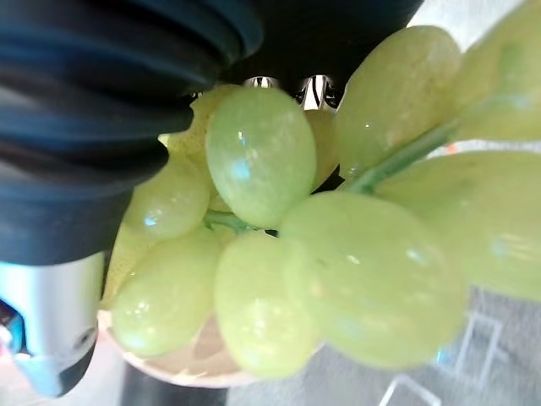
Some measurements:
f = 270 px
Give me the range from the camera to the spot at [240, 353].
Approximately 6.9cm

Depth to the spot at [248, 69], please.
Approximately 12.2cm

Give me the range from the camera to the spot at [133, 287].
Approximately 7.8cm

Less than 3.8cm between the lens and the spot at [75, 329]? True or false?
False

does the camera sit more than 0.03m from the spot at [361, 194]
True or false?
True

